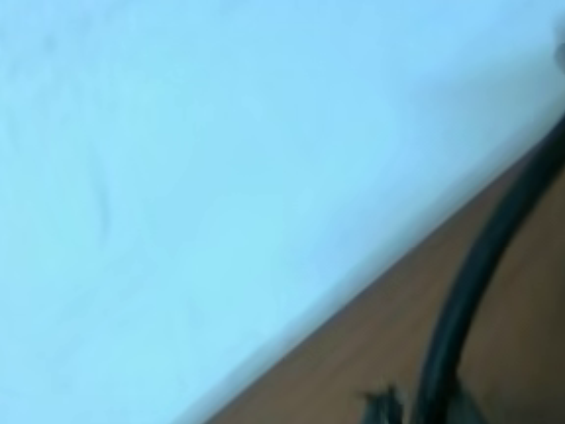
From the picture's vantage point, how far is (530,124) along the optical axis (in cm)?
22.0

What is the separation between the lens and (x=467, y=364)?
7.45 inches

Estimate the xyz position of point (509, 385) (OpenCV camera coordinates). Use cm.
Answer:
(6.6, 5.1, 17.6)

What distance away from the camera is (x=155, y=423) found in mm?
251

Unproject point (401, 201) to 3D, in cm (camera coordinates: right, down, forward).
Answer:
(4.4, -0.4, 22.8)

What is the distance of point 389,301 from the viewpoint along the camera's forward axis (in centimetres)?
22.3

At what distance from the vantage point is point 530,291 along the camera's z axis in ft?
0.614

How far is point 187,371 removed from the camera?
24.6cm

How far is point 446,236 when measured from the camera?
0.223 metres

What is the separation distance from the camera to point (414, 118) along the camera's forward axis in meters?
0.215

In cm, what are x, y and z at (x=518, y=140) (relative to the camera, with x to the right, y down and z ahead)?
(8.6, -2.6, 22.1)

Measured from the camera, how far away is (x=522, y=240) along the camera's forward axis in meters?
0.199

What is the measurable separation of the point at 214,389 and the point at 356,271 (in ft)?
0.231
